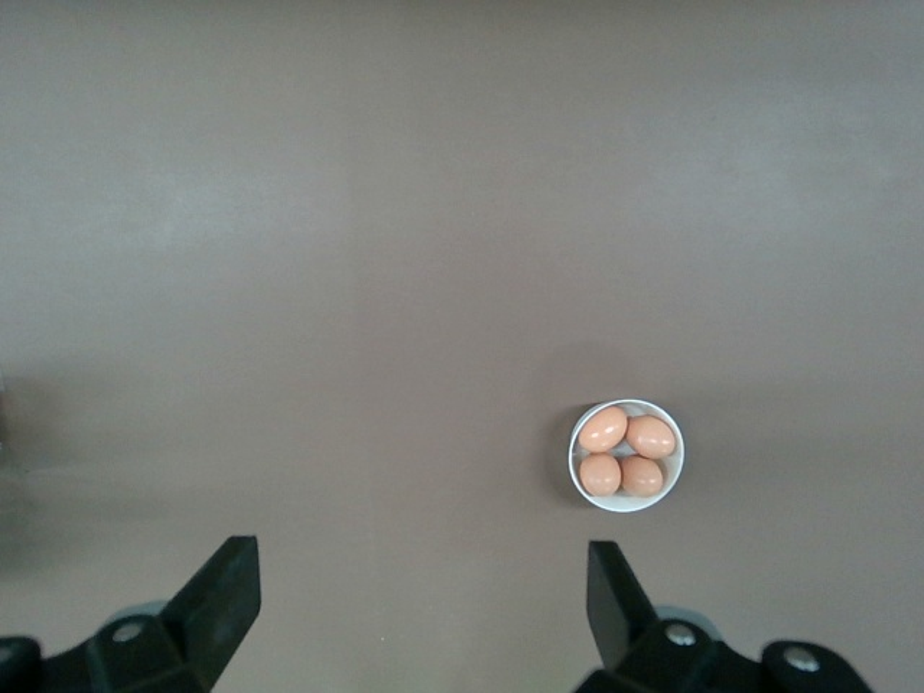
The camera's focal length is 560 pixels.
the topmost egg at 601,433 measured width: 4 centimeters
length (the topmost egg at 601,433): 5 centimeters
depth to the topmost egg at 601,433: 57 centimeters
viewer distance to the smooth orange-tan egg at 601,475: 57 centimeters
the smooth orange-tan egg at 601,475 real width: 4 centimeters
straight-line distance the topmost egg at 601,433 to the white bowl at 621,501: 8 centimeters
